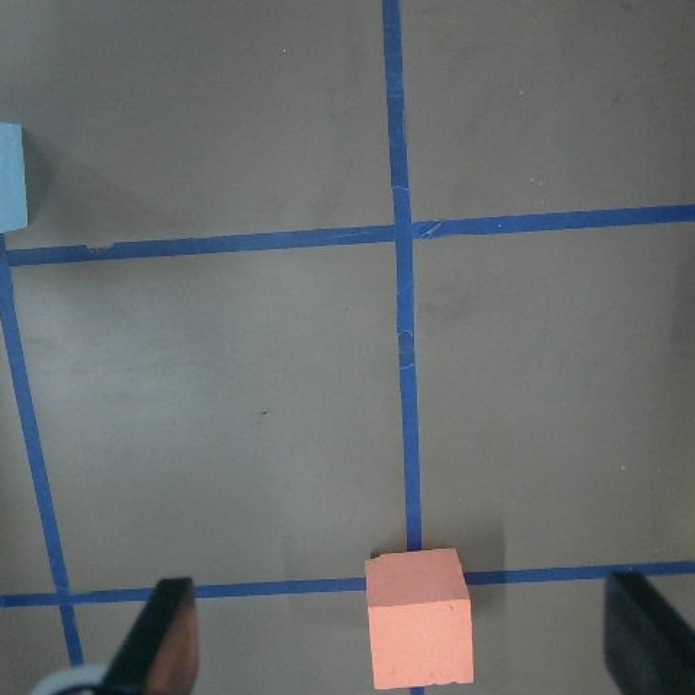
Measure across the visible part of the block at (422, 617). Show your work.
Real span ≈ 6.0 cm
Endpoints: (370, 622), (470, 614)
Apparent span = √((470 - 370)² + (622 - 614)²) = 100 px
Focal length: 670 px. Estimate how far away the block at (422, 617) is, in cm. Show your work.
Distance from the camera = focal length × real span / apparent span = 670 × 6.0 / 100 = 40.2 cm
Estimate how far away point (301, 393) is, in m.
0.431
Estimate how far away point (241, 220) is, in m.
0.403
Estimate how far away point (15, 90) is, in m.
0.386
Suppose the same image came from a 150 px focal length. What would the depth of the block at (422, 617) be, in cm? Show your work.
Distance from the camera = focal length × real span / apparent span = 150 × 6.0 / 100 = 9.0 cm
